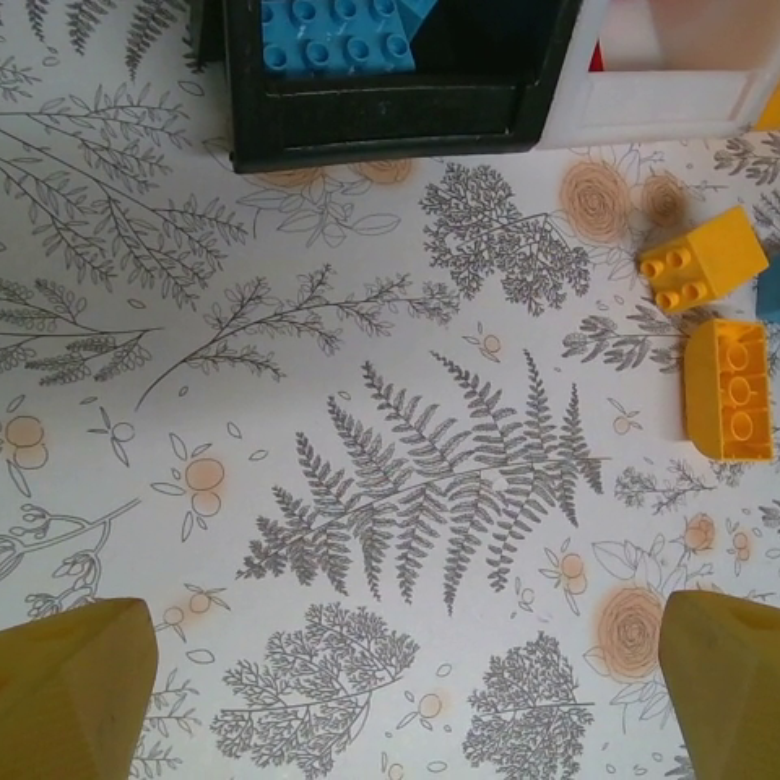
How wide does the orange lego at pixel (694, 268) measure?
~3.0 cm
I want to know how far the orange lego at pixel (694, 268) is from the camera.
~27.5 cm
